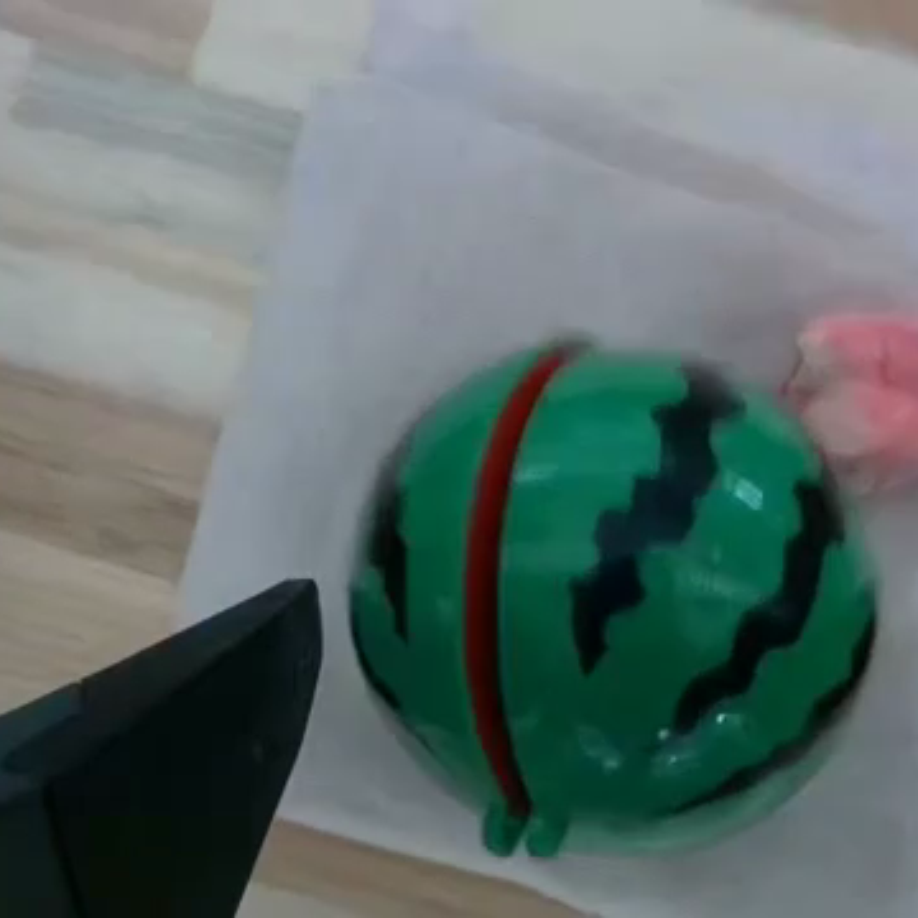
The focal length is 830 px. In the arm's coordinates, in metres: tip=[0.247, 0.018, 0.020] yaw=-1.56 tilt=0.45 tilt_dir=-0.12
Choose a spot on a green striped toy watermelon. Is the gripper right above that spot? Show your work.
Green striped toy watermelon: pixel (603, 600)
Spot straight below the gripper: (622, 610)
Gap right in the image ≈ -0.006 m
Gap up in the image ≈ 0.003 m
Image right, in the arm's axes = (cos(yaw), sin(yaw)) = (cos(-1.56), sin(-1.56)) = (0.011, -1.000)
Image up, in the arm's axes = (-sin(yaw), cos(yaw)) = (1.000, 0.011)
Move = gap right * image right + gap up * image up = -0.006 * (0.011, -1.000) + 0.003 * (1.000, 0.011) = (0.003, 0.006) m
Target = tip + move = (0.247, 0.018) + (0.003, 0.006) = (0.250, 0.024) m
Length of the move = sqrt(0.003^2 + 0.006^2) = 0.007 m
Lined up (within 0.02 m)? 0.007 < 0.02, so yes
